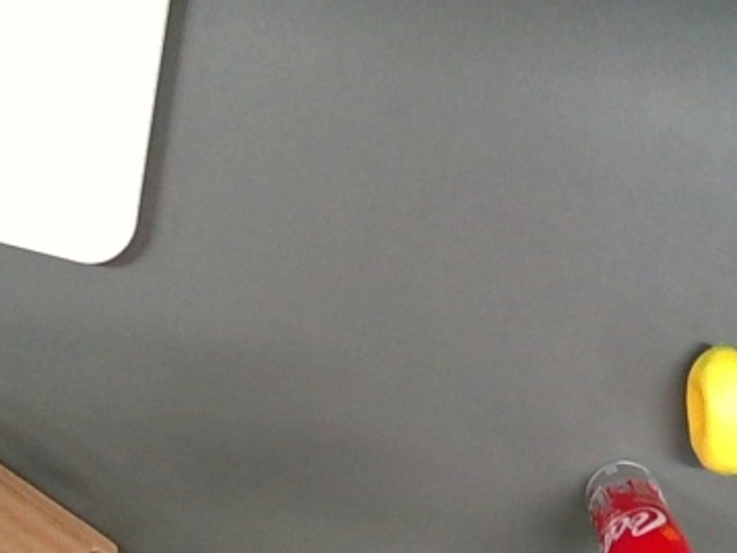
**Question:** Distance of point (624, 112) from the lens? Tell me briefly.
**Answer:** 51.5 cm.

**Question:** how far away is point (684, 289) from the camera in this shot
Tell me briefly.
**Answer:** Roughly 52.3 cm.

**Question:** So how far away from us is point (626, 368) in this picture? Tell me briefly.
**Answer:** It's about 53.5 cm away.

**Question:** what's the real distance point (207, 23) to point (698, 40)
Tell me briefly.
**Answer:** That's roughly 31.6 cm.

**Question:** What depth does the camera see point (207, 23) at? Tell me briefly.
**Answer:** It's 54.7 cm away.

